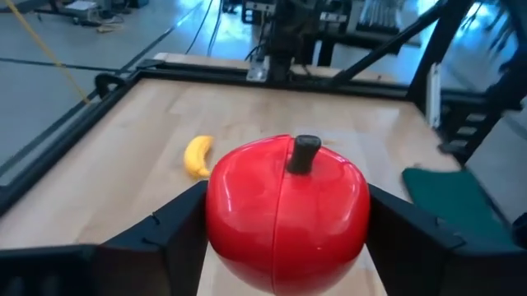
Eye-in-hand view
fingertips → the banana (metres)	0.373
